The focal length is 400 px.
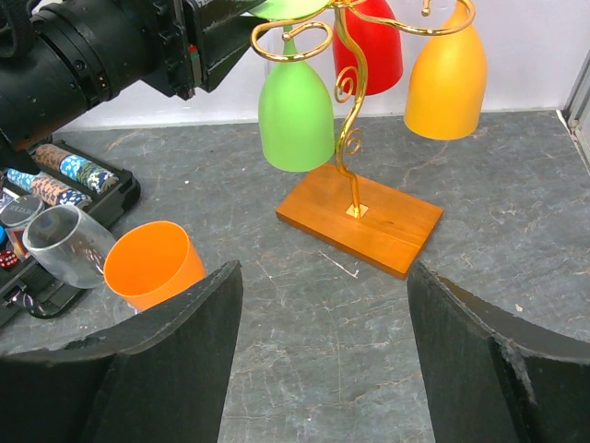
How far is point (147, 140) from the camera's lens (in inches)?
30.71

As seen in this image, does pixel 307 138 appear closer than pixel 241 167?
Yes

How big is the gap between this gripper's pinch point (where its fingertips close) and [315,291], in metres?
0.378

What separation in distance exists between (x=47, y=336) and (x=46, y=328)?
13 millimetres

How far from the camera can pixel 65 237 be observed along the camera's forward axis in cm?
40.5

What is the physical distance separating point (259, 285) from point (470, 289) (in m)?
0.273

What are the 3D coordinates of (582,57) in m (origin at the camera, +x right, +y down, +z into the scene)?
(0.462, -0.264, 0.599)

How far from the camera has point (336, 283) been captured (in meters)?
0.520

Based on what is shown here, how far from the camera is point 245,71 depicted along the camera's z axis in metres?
0.710

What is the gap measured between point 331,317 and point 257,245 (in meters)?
0.159

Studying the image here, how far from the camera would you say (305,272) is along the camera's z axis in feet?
1.770

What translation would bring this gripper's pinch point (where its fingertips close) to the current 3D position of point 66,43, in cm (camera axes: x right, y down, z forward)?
(-13.6, -11.5, 8.0)

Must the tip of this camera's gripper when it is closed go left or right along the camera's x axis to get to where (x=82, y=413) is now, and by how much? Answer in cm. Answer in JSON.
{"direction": "left", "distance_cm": 4.1}

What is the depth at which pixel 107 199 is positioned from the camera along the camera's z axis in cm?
62.3

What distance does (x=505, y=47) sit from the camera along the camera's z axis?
0.608 m

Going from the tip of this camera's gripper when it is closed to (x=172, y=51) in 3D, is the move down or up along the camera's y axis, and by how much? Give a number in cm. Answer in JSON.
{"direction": "up", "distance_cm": 12.6}

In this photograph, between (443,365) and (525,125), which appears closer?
(443,365)

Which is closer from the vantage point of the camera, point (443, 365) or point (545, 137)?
point (443, 365)

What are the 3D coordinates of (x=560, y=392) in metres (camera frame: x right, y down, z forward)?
(0.035, 0.022, 0.048)

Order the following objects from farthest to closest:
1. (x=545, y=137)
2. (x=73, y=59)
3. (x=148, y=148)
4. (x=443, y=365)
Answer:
(x=148, y=148) → (x=545, y=137) → (x=73, y=59) → (x=443, y=365)

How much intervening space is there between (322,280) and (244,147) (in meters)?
0.311

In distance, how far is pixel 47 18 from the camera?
22.9 cm

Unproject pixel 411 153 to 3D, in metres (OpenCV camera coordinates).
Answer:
(0.193, -0.111, 0.641)

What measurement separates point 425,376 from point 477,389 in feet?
0.148

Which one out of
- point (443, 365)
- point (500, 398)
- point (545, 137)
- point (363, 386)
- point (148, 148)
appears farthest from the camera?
point (148, 148)

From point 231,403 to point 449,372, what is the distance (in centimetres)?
41.0

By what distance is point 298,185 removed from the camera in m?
0.613
